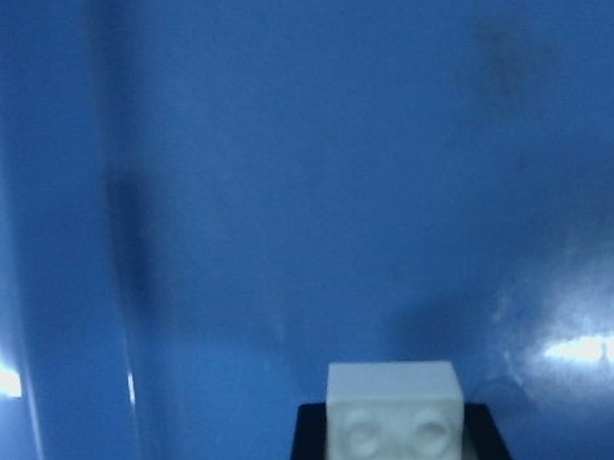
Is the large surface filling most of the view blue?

Yes, most of the view is a blue surface.

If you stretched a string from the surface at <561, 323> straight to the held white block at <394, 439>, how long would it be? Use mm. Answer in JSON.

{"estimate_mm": 68}

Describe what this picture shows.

A pale block with round studs sits between dark gripper fingers at the bottom edge, in front of a smooth blue surface with bright reflections on it.

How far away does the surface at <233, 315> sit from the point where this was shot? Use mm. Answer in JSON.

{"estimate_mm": 185}

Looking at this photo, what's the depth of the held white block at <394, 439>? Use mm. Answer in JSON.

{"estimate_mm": 139}

